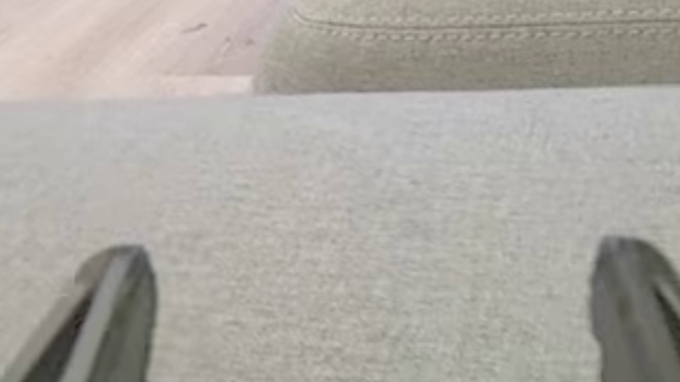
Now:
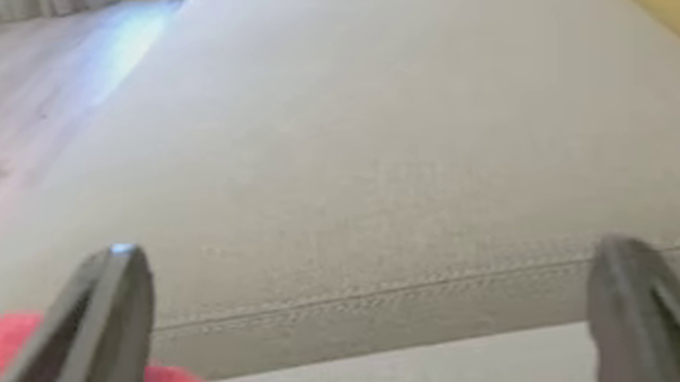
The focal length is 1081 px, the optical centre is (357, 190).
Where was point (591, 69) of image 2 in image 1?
out of view
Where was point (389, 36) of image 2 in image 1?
out of view
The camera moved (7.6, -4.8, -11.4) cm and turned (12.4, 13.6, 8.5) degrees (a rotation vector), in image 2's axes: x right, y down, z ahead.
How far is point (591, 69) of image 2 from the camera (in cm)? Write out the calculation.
In image 1: out of view, so can't triangulate
Depth ≈ 79.9 cm
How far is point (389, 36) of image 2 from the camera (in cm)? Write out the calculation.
In image 1: out of view, so can't triangulate
Depth ≈ 96.1 cm
